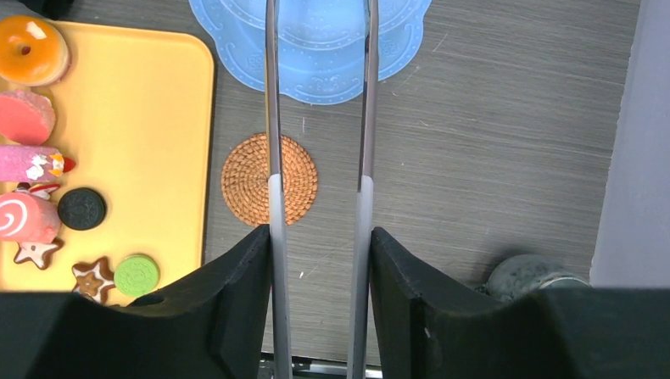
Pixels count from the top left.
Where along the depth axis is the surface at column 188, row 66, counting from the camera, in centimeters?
39.6 cm
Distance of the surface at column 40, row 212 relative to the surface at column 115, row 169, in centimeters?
8.0 cm
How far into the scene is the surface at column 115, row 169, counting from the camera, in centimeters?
39.3 cm
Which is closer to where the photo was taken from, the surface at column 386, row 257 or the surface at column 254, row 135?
The surface at column 386, row 257
